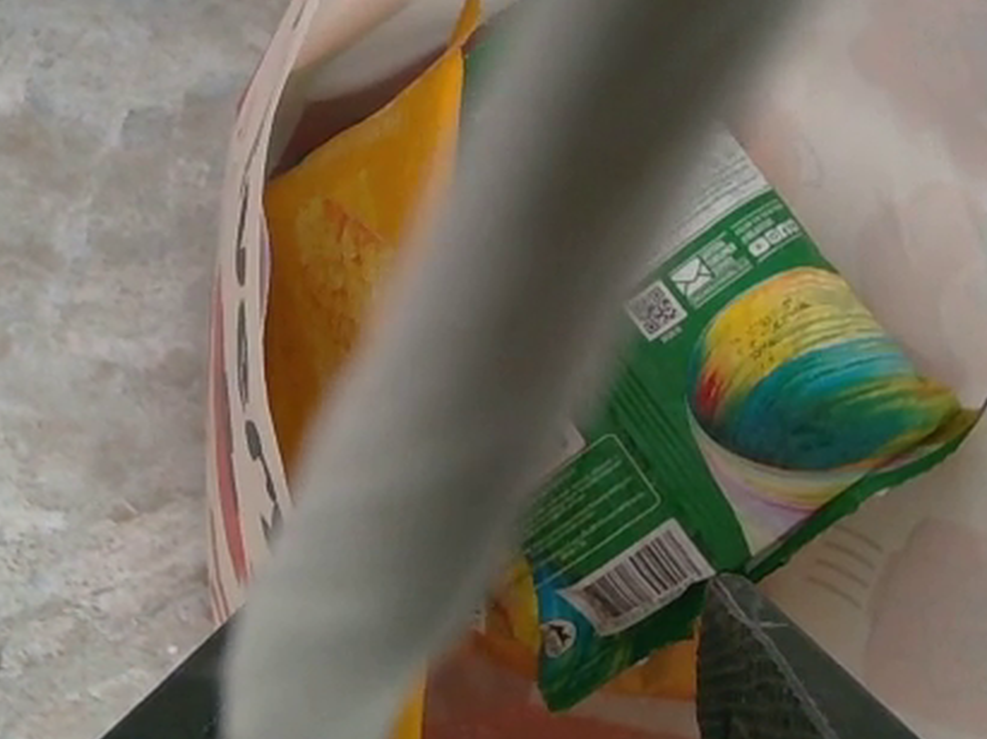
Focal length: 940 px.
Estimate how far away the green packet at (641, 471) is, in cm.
23.6
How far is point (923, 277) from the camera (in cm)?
23.6
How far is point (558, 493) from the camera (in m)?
0.23
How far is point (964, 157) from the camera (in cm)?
22.4
